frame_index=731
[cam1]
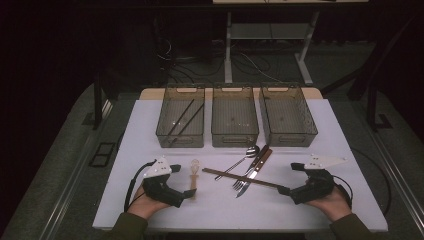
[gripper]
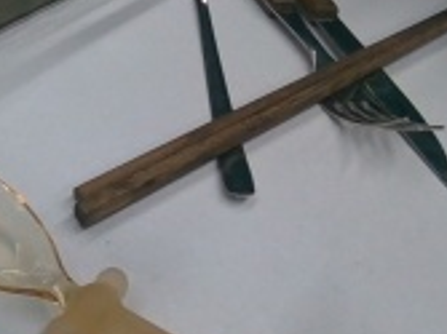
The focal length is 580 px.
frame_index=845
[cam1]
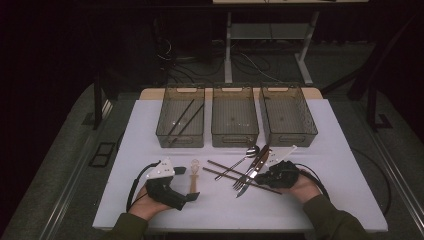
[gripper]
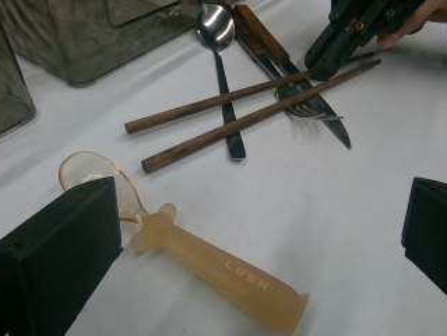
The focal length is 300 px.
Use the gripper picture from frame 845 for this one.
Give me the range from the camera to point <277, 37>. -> Looks like 12 inches.
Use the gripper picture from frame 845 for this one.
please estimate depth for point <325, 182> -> Approximately 7 inches.
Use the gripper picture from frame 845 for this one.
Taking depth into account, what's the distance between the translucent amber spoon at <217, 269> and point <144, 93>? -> I'd say 6 inches.
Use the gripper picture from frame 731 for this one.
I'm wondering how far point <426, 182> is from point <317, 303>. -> Just about 3 inches.
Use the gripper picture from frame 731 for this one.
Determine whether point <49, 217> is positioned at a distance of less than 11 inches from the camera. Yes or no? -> yes
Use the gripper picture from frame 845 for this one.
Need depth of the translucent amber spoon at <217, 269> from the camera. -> 5 inches from the camera.
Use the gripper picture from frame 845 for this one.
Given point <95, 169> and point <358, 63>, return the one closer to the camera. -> Point <95, 169> sits closer.
